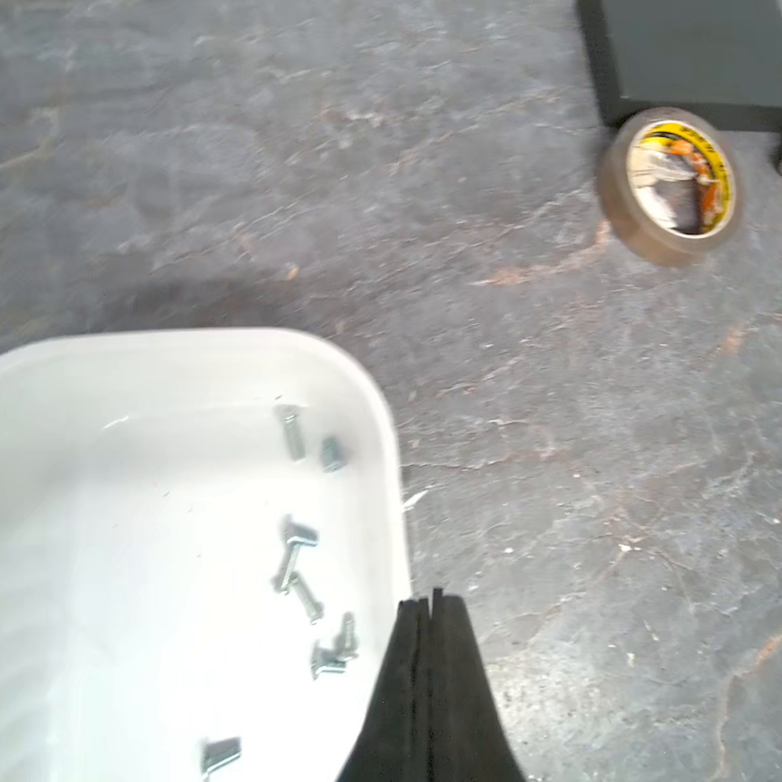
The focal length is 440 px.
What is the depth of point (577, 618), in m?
0.24
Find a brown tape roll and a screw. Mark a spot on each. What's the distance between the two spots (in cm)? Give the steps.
Brown tape roll: pixel (670, 191), depth ≈ 30.1 cm
Screw: pixel (287, 411), depth ≈ 22.4 cm
Gap across the image ≈ 27.6 cm
Depth gap = 30.1 − 22.4 = 7.7 cm
Straight-line distance = √(gap across the image² + depth gap²) = √(27.6² + 7.7²) = 28.7 cm
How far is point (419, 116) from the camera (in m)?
0.28
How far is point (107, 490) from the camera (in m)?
0.20
